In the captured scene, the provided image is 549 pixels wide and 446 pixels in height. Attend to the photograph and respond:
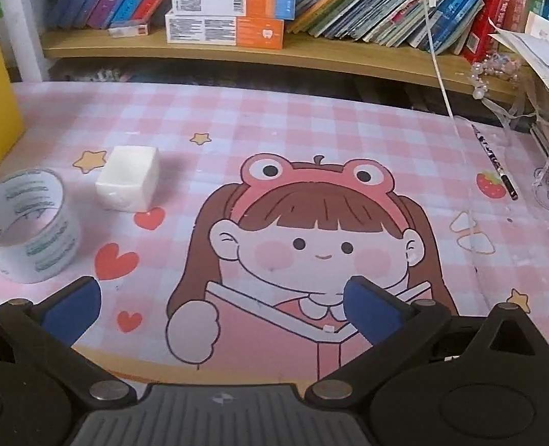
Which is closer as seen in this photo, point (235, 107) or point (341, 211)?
point (341, 211)

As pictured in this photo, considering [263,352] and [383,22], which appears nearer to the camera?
[263,352]

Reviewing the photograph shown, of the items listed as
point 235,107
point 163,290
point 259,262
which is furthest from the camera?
point 235,107

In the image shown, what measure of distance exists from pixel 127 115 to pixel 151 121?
3.3cm

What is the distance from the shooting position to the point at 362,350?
9.18 inches

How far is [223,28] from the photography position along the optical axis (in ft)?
1.331

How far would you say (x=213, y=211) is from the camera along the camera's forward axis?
0.984 feet

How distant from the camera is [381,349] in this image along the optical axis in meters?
0.074

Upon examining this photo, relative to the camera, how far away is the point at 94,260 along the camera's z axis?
257 mm

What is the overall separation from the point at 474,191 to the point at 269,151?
210 mm

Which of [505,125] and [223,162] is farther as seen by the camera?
[505,125]

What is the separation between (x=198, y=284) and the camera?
0.255 m

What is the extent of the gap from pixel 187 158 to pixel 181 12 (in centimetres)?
19.6

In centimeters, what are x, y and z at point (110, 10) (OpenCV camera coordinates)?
(-22.3, -29.7, 43.5)

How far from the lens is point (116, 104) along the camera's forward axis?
0.393m

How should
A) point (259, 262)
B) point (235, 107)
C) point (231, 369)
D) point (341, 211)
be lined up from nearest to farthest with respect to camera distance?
point (231, 369) → point (259, 262) → point (341, 211) → point (235, 107)

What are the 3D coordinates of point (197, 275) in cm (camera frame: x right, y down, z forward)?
(-5.3, 3.7, 26.0)

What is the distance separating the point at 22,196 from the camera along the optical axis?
264mm

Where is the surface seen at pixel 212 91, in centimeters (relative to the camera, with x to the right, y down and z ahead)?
(-7.0, -15.2, 41.9)

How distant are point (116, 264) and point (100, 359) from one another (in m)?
0.075

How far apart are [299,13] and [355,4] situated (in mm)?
74

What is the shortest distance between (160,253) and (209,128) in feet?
0.525

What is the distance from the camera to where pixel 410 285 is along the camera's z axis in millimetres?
268
